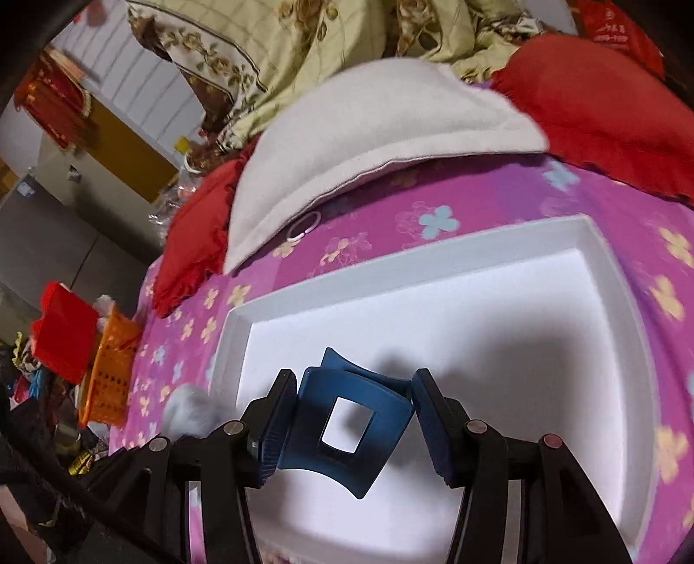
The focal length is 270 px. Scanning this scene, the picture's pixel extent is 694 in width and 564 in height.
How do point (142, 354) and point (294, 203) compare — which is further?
point (142, 354)

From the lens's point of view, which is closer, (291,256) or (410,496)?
(410,496)

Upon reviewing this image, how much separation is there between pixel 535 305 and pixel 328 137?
0.243 metres

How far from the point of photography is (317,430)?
0.341 ft

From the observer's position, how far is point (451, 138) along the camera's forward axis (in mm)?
193

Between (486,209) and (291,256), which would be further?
(291,256)

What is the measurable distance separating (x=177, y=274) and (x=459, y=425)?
1.715ft

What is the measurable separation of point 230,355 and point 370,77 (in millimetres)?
357

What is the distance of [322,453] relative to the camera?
10.9 centimetres

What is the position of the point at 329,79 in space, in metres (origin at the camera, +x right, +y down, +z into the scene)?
(-0.028, -0.326, 0.278)

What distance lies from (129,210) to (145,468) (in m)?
1.728

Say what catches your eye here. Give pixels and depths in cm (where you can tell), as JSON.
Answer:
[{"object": "tray", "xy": [390, 277], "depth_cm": 20.0}, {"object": "scrunchie", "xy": [187, 410]}, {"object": "orange basket", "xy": [110, 377]}]

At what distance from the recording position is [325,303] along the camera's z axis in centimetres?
23.7

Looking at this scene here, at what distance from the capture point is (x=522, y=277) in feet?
0.519

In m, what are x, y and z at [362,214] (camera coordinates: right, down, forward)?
(0.014, -0.101, 0.278)

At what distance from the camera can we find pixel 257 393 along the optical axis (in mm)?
238

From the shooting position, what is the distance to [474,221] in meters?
0.201

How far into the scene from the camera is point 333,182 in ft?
0.804
